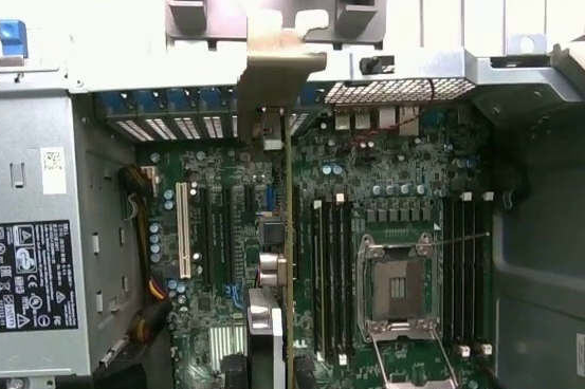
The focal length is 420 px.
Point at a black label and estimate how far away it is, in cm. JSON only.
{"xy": [31, 275], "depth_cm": 24.0}
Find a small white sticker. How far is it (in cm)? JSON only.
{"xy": [53, 171], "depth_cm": 23.6}
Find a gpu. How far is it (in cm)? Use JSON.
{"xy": [266, 362], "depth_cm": 13.1}
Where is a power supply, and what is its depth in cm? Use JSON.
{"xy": [24, 140], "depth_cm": 23.4}
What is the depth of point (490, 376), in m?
0.376
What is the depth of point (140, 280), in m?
0.379
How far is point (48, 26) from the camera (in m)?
0.386
